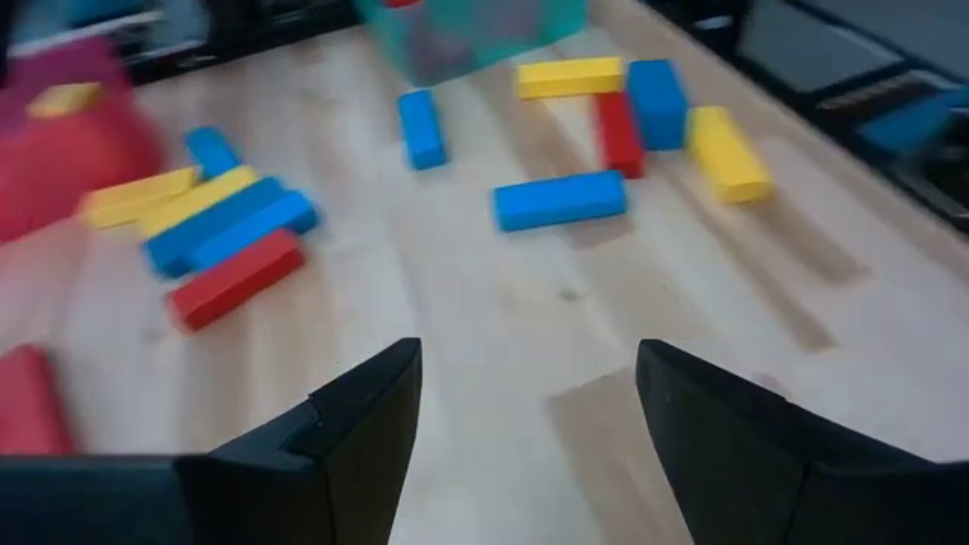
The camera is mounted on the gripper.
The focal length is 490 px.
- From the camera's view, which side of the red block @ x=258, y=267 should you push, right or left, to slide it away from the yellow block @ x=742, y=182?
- right
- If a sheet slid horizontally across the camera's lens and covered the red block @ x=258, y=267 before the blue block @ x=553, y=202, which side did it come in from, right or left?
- left
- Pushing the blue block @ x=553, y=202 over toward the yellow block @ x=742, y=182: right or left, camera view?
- right
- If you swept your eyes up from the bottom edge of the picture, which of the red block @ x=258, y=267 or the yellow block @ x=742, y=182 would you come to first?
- the red block
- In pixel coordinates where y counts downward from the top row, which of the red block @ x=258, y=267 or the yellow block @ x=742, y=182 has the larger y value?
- the red block
